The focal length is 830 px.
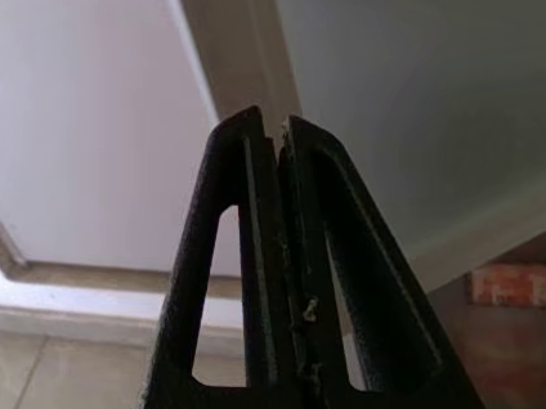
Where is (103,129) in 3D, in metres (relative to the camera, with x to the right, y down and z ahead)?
(-0.250, -0.112, 1.208)

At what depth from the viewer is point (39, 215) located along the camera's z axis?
1418 mm

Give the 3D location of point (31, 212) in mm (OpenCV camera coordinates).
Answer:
(-418, 13, 1417)

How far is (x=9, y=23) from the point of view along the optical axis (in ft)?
3.56

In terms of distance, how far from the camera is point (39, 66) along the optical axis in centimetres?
113.4

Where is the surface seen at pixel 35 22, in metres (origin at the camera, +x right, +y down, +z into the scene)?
(-0.316, -0.242, 1.076)

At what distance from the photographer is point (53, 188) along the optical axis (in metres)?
1.35

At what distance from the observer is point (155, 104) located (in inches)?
45.20

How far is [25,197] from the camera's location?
1.39 metres

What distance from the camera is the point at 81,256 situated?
149.2 cm

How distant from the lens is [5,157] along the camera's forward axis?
1313mm

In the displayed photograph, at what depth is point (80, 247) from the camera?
1.47 m
